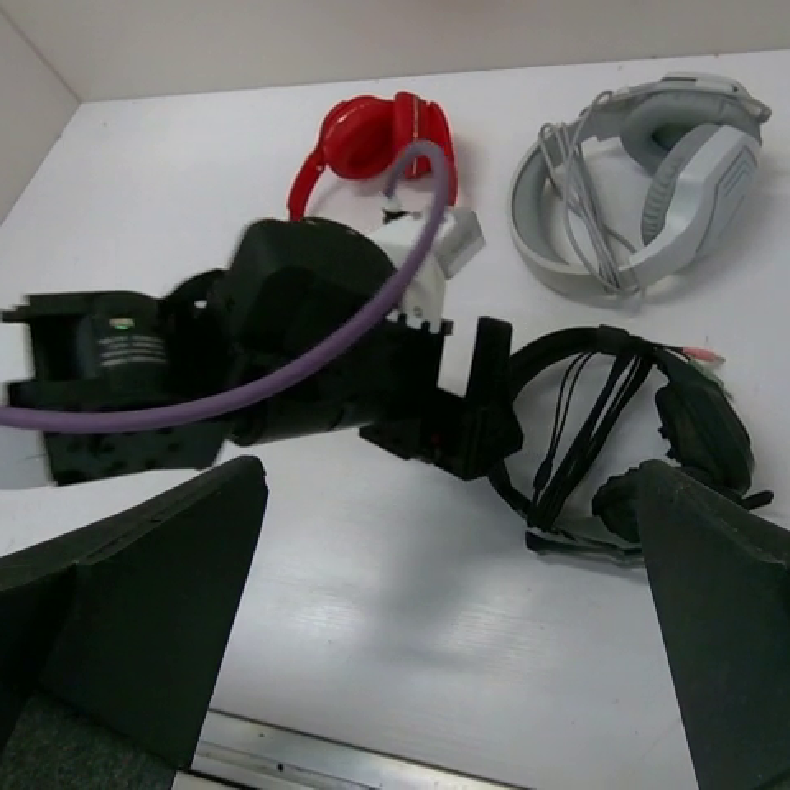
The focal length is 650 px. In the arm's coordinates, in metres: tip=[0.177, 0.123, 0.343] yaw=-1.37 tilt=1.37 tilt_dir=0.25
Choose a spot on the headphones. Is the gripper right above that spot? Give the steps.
Headphones: pixel (701, 432)
Spot straight below the gripper: (588, 648)
Offset right in the picture ≈ 0.090 m
Offset up in the picture ≈ 0.125 m
Picture right, in the arm's axes = (cos(yaw), sin(yaw)) = (cos(-1.37), sin(-1.37)) = (0.199, -0.980)
Picture up, in the arm's axes = (-sin(yaw), cos(yaw)) = (0.980, 0.199)
Move = offset right × picture right + offset up × picture up = 0.090 × (0.199, -0.980) + 0.125 × (0.980, 0.199) = (0.140, -0.063) m
Target = tip + move = (0.177, 0.123) + (0.140, -0.063) = (0.317, 0.060) m
Length of the move = √(0.140² + (-0.063)²) = 0.154 m
Lined up (within 0.02 m)? 0.154 ≥ 0.02, so no
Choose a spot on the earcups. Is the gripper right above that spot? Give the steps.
Earcups: pixel (616, 501)
Spot straight below the gripper: (588, 648)
Offset right in the picture ≈ 0.030 m
Offset up in the picture ≈ 0.083 m
Picture right, in the arm's axes = (cos(yaw), sin(yaw)) = (cos(-1.37), sin(-1.37)) = (0.199, -0.980)
Picture up, in the arm's axes = (-sin(yaw), cos(yaw)) = (0.980, 0.199)
Move = offset right × picture right + offset up × picture up = 0.030 × (0.199, -0.980) + 0.083 × (0.980, 0.199) = (0.087, -0.013) m
Target = tip + move = (0.177, 0.123) + (0.087, -0.013) = (0.264, 0.110) m
Length of the move = √(0.087² + (-0.013)²) = 0.088 m
Lined up (within 0.02 m)? 0.088 ≥ 0.02, so no
